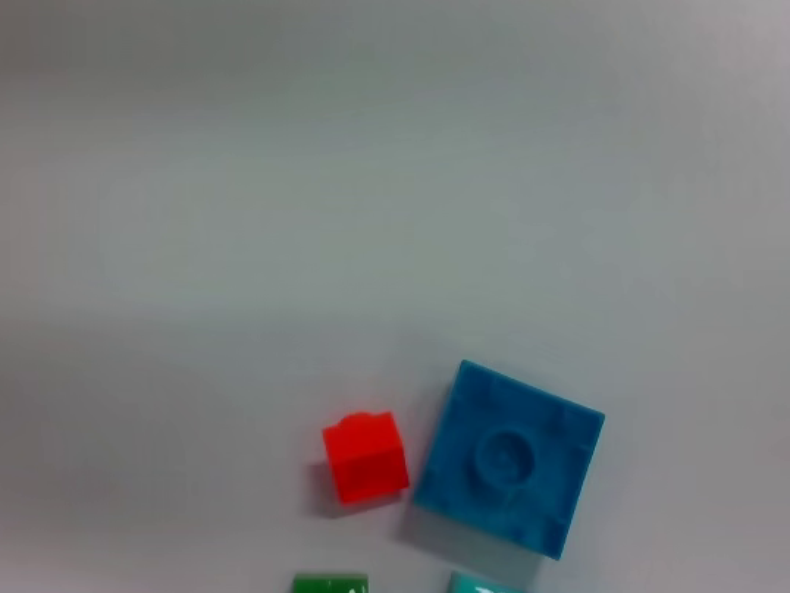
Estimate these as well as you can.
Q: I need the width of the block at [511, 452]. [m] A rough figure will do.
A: 0.03 meters.
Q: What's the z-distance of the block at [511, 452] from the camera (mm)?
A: 188 millimeters.
